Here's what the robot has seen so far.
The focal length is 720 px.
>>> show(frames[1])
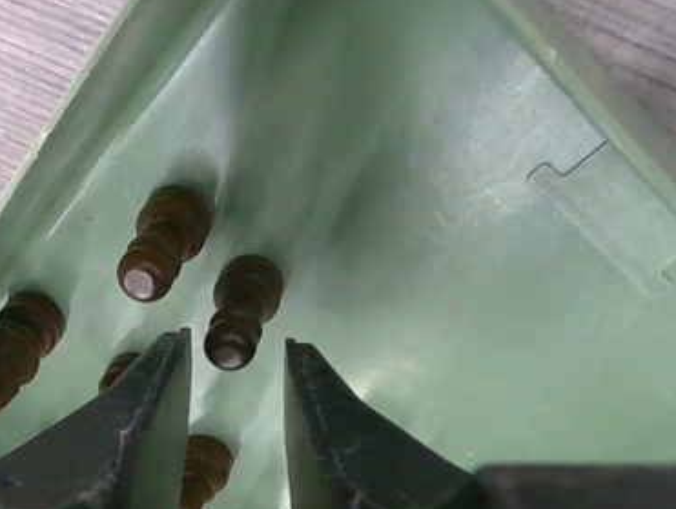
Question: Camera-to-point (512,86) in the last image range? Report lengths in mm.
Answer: about 138mm

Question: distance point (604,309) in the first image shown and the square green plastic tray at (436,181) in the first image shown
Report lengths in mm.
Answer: about 47mm

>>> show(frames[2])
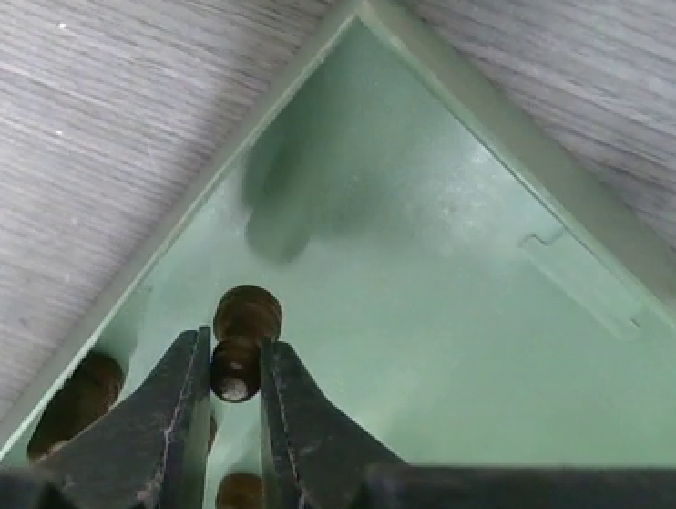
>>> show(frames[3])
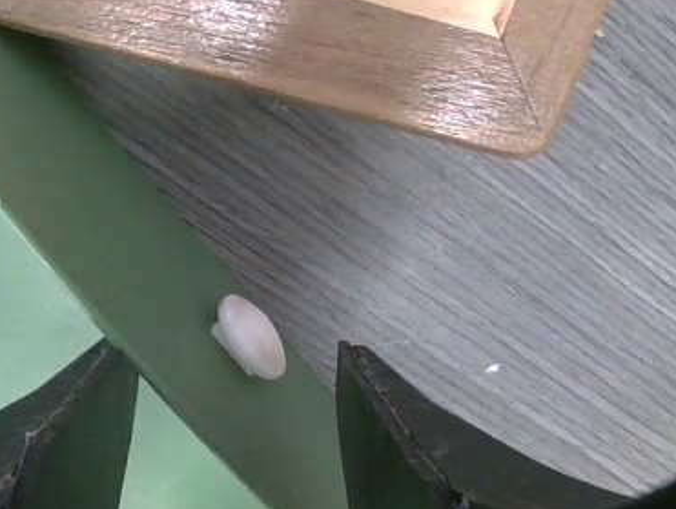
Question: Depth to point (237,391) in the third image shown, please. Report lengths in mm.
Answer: about 153mm

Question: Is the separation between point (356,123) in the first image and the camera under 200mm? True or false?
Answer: true

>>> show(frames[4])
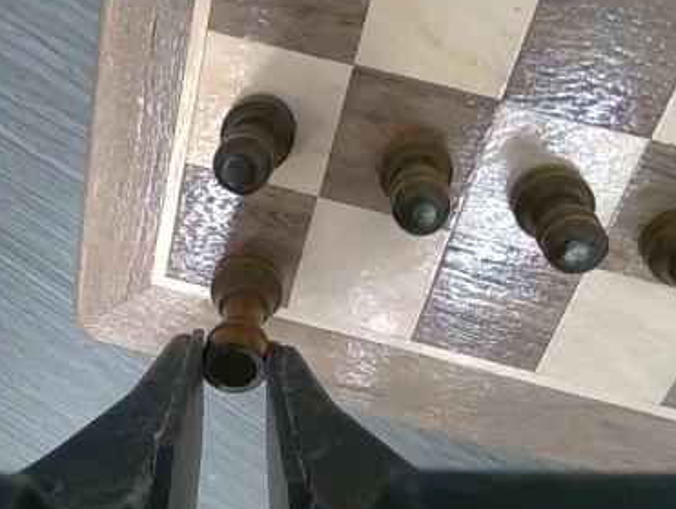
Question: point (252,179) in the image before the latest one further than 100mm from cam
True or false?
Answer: true

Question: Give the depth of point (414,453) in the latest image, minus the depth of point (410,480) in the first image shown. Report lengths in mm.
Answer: 144mm

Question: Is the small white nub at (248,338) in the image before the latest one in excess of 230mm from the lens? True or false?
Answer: false

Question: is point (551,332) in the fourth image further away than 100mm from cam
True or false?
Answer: true

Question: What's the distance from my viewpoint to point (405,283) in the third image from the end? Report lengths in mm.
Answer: about 185mm

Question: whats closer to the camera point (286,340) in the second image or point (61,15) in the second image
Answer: point (61,15) in the second image

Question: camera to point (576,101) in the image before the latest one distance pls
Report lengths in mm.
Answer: about 181mm

